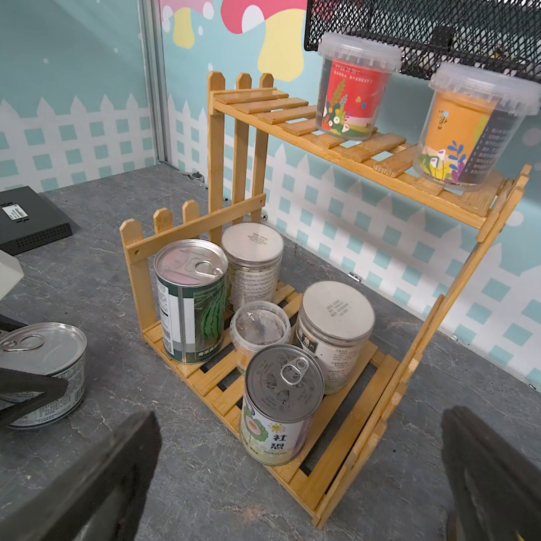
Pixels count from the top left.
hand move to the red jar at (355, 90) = right by 4.3 cm, up by 9.4 cm, forward by 21.7 cm
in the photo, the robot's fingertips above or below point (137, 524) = above
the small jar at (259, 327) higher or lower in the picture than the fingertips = higher
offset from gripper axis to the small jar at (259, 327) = left by 4.9 cm, down by 13.4 cm
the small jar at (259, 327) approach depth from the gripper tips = 22.2 cm
